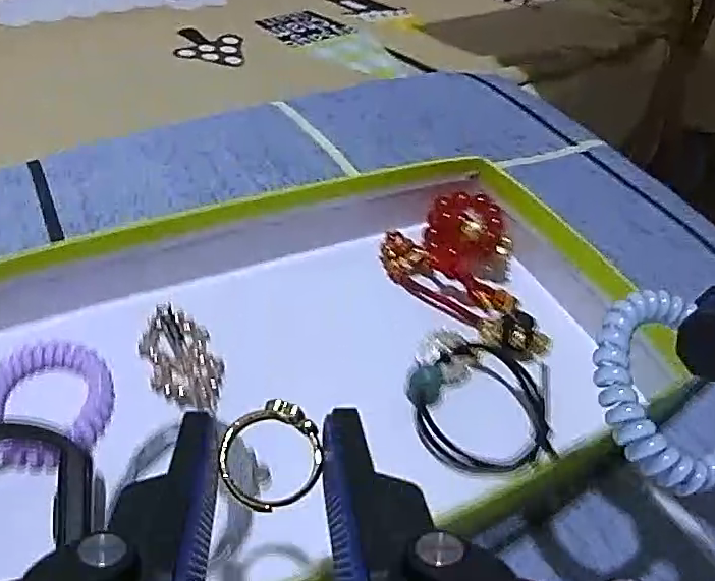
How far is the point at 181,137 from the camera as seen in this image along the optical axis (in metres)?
0.344

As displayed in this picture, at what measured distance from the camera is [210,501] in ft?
0.320

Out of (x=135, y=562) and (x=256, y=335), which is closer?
(x=135, y=562)

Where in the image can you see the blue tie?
(664,393)

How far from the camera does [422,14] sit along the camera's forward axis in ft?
2.523

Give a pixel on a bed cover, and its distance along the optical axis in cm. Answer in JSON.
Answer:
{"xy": [73, 37], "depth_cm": 65.1}

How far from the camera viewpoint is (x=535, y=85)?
0.639 meters

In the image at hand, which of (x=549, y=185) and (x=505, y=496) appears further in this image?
(x=549, y=185)

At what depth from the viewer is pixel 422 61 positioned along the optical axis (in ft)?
2.086

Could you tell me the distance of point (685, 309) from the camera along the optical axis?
155 mm

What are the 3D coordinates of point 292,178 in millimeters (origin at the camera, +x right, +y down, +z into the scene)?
(-33, -58, 323)

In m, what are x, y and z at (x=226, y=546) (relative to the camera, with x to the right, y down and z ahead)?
(-0.038, 0.079, 0.178)

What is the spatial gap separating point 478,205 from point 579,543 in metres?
0.167

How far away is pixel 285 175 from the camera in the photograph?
1.064 feet

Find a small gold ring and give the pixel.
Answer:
[272,454]

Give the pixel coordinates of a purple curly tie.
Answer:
(45, 390)

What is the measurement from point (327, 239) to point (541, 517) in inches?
6.01

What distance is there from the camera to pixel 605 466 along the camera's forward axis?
0.213 metres

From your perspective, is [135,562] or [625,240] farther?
[625,240]

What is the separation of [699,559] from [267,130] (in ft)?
1.012

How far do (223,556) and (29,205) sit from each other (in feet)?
0.692
